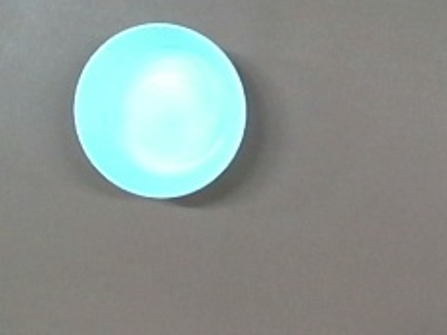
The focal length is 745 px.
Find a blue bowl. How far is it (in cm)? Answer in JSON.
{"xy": [162, 112], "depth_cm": 54.7}
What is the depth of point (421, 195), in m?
0.553
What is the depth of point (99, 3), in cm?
54.5
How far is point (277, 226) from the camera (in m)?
0.560
